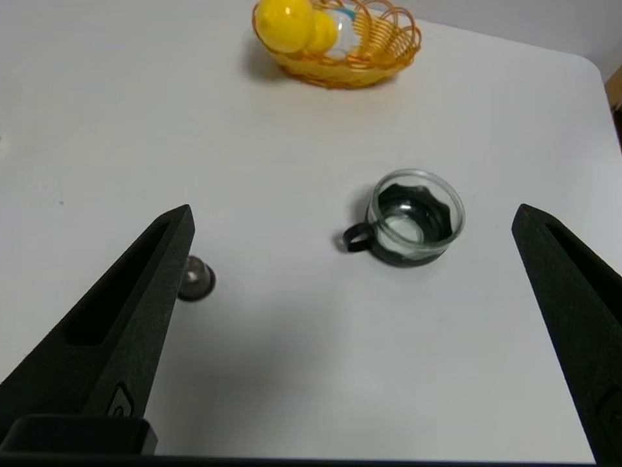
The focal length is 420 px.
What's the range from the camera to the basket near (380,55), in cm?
45.3 centimeters

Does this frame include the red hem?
no

